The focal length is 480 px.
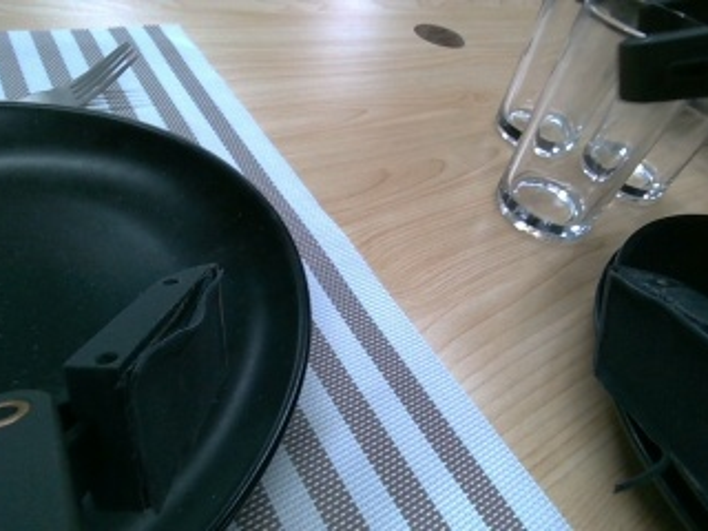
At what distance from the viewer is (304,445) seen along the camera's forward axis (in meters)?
0.160

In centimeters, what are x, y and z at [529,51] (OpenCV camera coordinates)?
(11.0, -13.4, 29.5)

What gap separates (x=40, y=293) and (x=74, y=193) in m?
0.051

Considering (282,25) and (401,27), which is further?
(401,27)

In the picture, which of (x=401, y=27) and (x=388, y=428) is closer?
(x=388, y=428)

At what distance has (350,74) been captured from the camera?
1.154 feet

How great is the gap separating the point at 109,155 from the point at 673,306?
215 mm

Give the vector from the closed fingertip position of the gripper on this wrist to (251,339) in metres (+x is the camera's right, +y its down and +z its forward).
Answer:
(-0.049, 0.018, 0.055)

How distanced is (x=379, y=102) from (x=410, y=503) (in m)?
0.258

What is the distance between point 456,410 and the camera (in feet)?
0.590

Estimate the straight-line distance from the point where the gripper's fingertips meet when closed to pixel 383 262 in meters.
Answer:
0.113

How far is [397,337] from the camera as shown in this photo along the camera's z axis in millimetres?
198

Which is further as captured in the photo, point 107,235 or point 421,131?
point 421,131

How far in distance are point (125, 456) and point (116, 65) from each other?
0.853ft

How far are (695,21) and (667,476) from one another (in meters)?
0.200

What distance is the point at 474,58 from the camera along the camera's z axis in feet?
1.369

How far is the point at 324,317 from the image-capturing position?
198 millimetres

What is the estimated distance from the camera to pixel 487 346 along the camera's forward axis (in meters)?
0.204

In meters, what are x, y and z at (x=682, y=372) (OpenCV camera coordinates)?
(0.054, 0.018, 0.076)

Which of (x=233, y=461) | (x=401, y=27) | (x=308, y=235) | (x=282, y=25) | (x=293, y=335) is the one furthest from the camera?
(x=401, y=27)

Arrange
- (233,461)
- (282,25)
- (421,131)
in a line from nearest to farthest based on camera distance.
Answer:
1. (233,461)
2. (421,131)
3. (282,25)

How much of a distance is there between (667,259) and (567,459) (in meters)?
0.117

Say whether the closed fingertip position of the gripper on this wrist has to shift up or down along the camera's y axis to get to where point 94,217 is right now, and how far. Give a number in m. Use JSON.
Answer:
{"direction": "up", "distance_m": 0.027}

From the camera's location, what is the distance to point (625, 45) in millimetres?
178

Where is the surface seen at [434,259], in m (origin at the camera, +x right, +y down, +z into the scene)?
(0.040, -0.003, 0.234)

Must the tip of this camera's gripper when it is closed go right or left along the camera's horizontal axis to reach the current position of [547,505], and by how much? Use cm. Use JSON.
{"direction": "right", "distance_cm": 5.3}

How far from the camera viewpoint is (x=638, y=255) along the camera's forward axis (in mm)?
212
